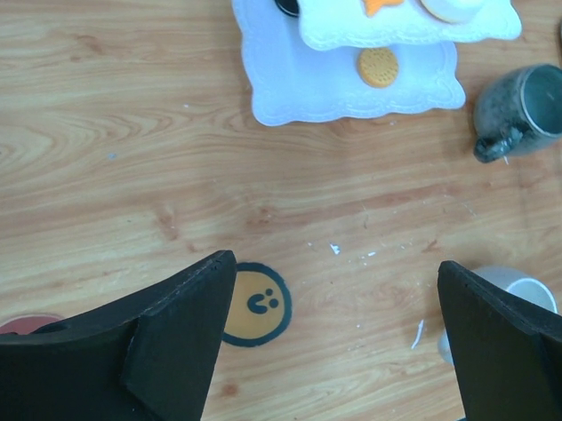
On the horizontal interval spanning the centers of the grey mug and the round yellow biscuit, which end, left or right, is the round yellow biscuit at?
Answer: left
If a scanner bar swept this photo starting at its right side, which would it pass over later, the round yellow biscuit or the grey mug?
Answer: the round yellow biscuit
